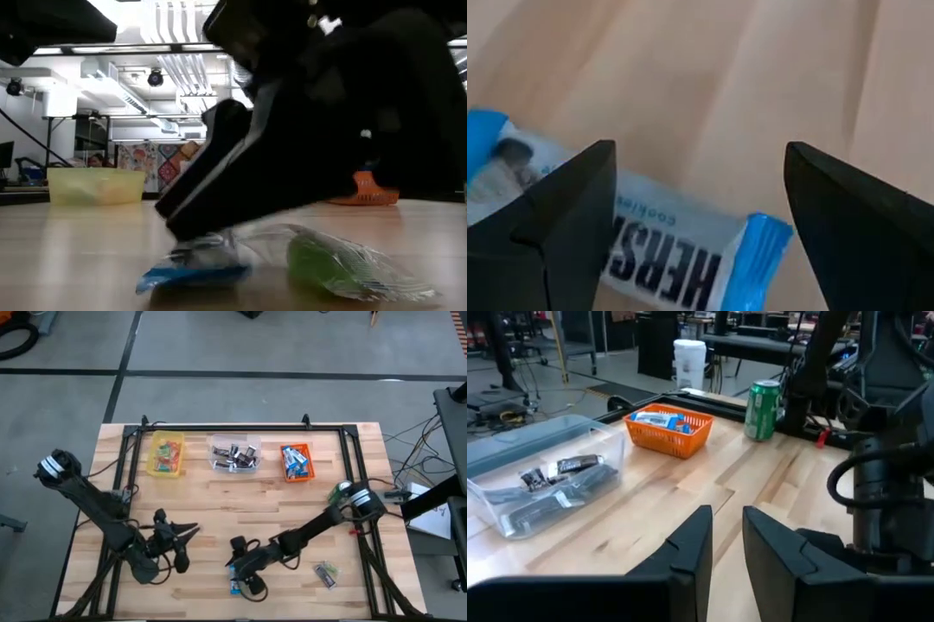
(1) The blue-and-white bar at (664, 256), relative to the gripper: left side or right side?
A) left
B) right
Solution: A) left
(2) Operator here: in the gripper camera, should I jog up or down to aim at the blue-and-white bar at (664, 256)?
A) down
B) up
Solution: A) down
